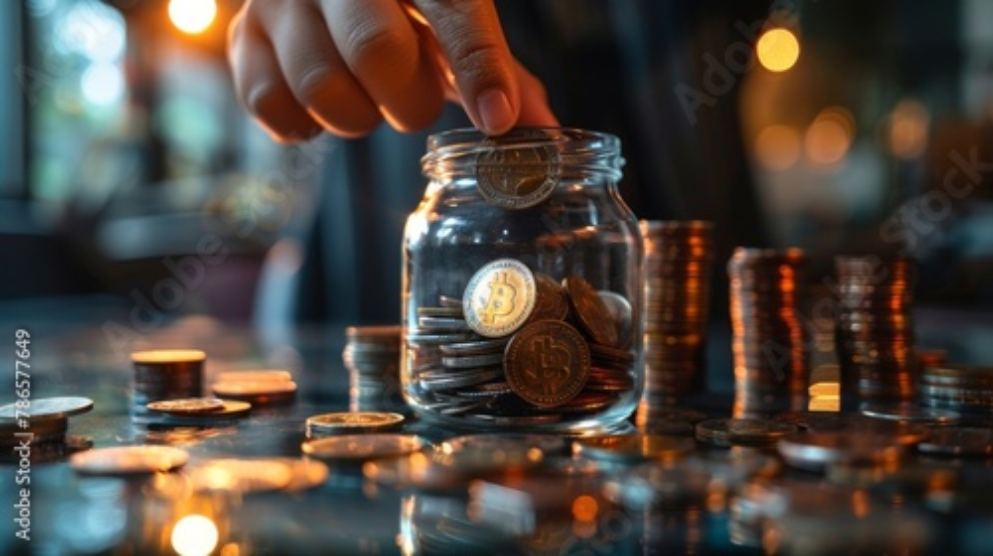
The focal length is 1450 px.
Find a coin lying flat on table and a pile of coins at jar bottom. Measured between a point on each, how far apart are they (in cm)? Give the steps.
Coin lying flat on table: at (362, 447), depth ≈ 38.7 cm
Pile of coins at jar bottom: at (521, 350), depth ≈ 42.3 cm
Offset across the image ≈ 5.0 cm
Depth offset = 42.3 - 38.7 = 3.6 cm
Distance = √(offset across the image² + depth offset²) = √(5.0² + 3.6²) = 6.2 cm
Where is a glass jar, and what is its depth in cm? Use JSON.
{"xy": [521, 286], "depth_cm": 42.9}
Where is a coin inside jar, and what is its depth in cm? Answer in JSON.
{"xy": [547, 362], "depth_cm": 42.2}
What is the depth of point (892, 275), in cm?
52.0
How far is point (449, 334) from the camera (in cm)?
44.4
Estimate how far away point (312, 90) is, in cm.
53.3
